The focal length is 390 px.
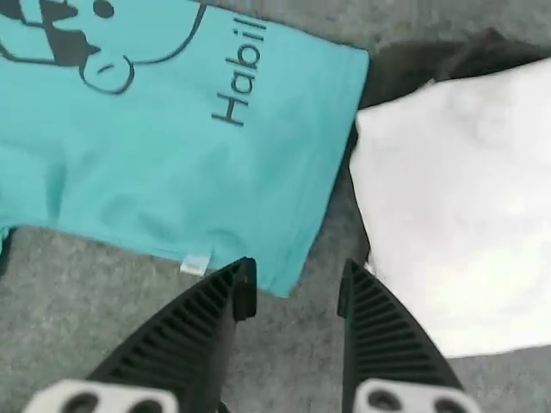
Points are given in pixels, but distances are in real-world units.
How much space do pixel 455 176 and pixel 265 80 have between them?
4.84 inches

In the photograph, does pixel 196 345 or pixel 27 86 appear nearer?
pixel 196 345

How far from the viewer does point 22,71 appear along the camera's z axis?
0.22 m

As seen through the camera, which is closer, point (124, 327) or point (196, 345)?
point (196, 345)

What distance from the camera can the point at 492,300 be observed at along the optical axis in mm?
233

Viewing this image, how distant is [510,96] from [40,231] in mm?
284

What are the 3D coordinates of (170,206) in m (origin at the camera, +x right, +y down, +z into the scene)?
(-0.061, 0.002, 0.236)

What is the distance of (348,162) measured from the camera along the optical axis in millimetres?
249

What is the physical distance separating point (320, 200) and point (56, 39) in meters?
0.18

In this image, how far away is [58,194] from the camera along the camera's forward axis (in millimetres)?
228

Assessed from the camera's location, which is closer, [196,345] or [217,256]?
[196,345]

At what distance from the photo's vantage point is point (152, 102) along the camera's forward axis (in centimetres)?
22.9

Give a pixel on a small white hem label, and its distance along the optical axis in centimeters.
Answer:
(195, 264), 24.0 centimeters

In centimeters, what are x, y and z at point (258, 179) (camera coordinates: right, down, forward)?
(-0.8, -1.5, 24.2)

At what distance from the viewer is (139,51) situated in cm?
22.6

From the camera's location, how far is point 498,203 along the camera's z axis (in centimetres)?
22.7

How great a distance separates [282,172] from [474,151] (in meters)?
0.11

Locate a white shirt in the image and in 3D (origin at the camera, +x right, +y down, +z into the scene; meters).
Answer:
(455,215), at (0.105, 0.007, 0.224)

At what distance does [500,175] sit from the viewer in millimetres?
224
